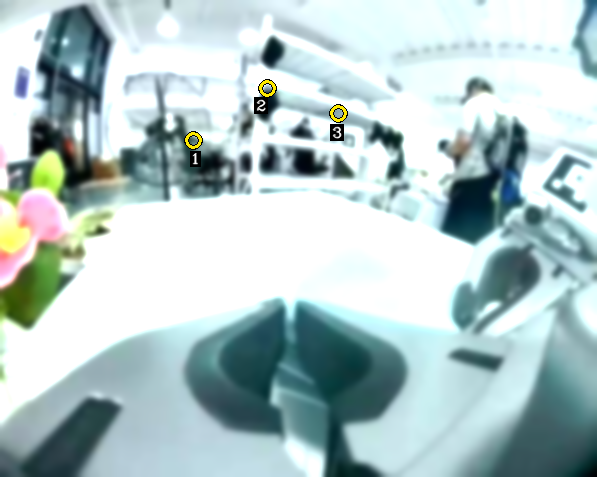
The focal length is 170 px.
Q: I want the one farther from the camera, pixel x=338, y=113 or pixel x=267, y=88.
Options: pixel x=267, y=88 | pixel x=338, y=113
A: pixel x=338, y=113
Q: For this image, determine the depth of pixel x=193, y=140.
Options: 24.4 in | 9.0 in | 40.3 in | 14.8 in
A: 40.3 in
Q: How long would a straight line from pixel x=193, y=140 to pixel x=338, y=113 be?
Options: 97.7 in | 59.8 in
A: 59.8 in
